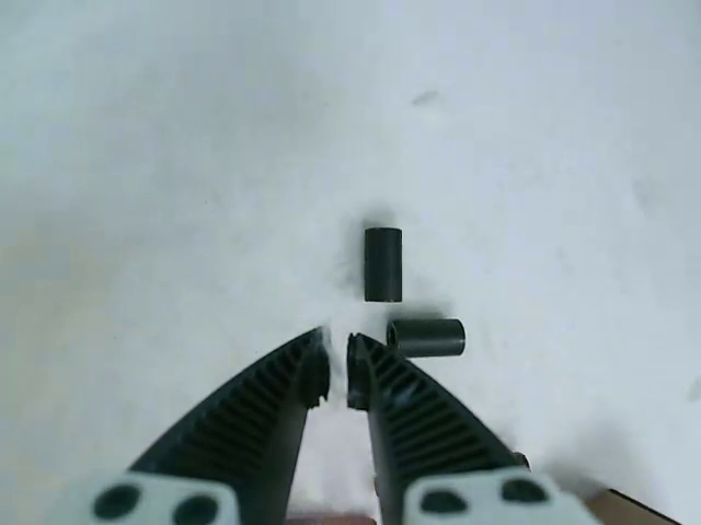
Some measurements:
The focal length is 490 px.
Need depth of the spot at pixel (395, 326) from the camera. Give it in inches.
Roughly 8.6 in.

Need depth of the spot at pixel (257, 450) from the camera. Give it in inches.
Roughly 3.5 in.

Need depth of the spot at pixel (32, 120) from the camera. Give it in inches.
Roughly 8.1 in.

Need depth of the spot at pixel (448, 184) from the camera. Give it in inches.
Roughly 9.6 in.

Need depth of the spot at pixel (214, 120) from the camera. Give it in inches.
Roughly 8.7 in.

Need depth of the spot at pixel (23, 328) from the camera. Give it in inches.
Roughly 8.0 in.

